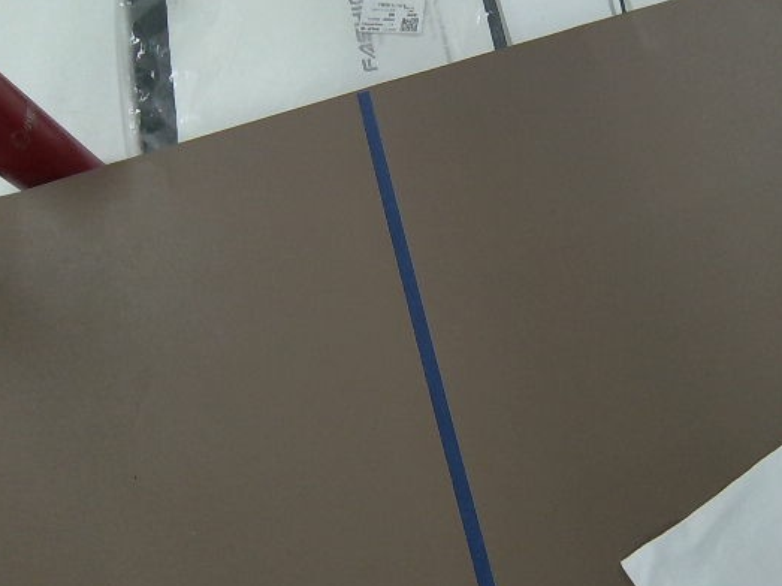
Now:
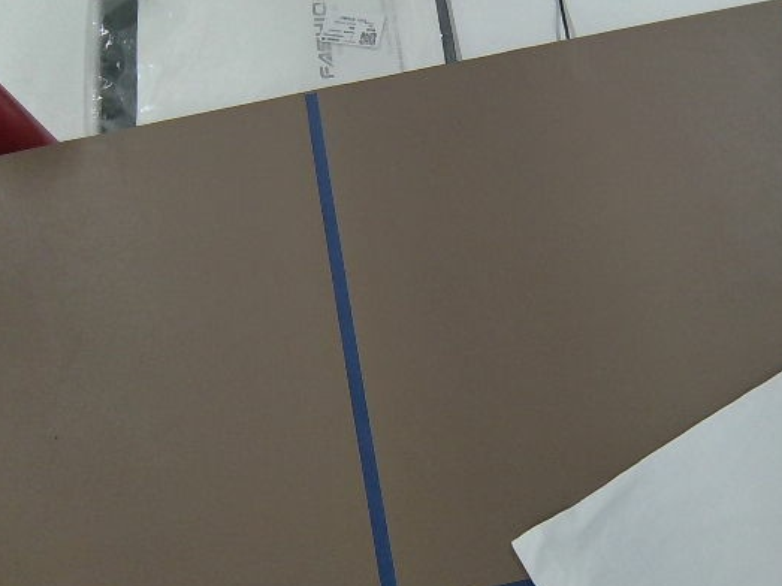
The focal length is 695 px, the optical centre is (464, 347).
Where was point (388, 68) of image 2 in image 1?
[434, 54]
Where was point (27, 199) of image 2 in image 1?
[79, 228]
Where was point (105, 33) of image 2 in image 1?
[136, 42]
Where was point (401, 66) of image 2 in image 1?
[447, 51]
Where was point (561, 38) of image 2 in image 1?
[617, 11]
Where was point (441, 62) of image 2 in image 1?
[491, 44]
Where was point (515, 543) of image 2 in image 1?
[625, 563]
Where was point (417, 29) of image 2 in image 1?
[462, 10]
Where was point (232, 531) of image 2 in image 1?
[325, 565]
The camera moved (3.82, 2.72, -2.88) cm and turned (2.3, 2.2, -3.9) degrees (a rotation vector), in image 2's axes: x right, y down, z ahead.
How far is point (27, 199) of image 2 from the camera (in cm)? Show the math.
Match in image 1: (79, 228)
Lens distortion: small
With the camera's turn undone = (79, 228) rotated by (-2.3, -2.2, 3.9) degrees = (54, 227)
Parallax in y = 227 - 199 = 28 px
Pixels from centre = 227 - 347 = -120 px
Depth = (focal length * move down - pixels from centre * move ahead) / parallax = (695 * 2.72 - (-120) * (-2.88)) / 28 = (1890.4 - 345.6) / 28 = 1544.8 / 28 = 55.2 cm
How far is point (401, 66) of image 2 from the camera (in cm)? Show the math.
Match in image 1: (447, 51)
Lens distortion: small
With the camera's turn undone = (447, 51) rotated by (-2.3, -2.2, 3.9) degrees = (440, 82)
Parallax in x = 440 - 401 = 39 px
Pixels from centre = 440 - 464 = -24 px
Depth = (focal length * move right - pixels from centre * move ahead) / parallax = (695 * 3.82 - (-24) * (-2.88)) / 39 = (2654.9 - 69.12) / 39 = 2585.78 / 39 = 66.3 cm
